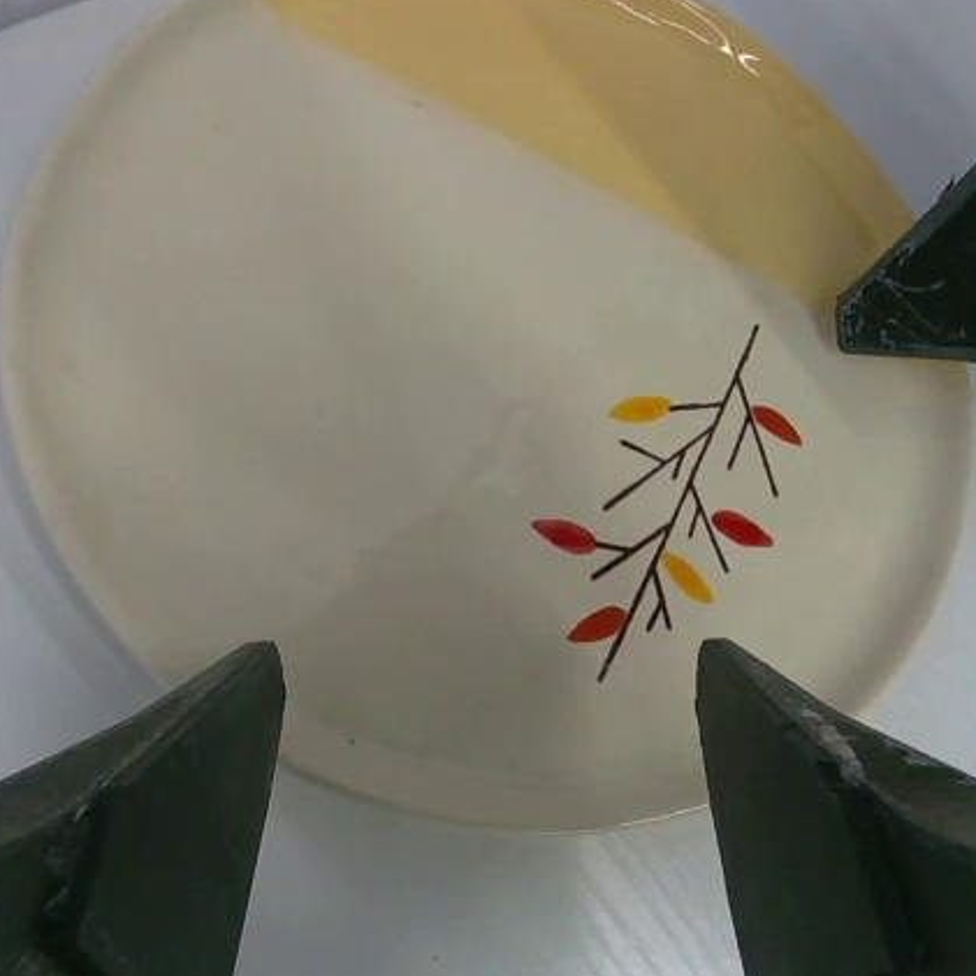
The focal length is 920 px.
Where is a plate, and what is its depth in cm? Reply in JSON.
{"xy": [425, 372], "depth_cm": 18.2}
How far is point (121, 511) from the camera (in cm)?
16.5
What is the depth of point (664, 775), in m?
0.171
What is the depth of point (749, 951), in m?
0.119
